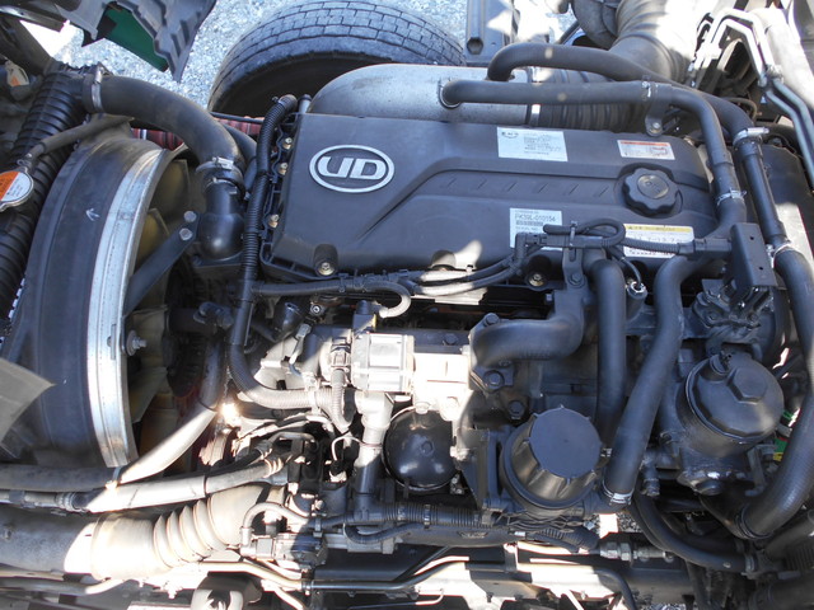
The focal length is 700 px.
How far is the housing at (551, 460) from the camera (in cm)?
101.2
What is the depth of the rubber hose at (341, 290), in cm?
98.6
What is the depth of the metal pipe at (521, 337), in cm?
102.3
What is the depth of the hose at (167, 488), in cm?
116.4
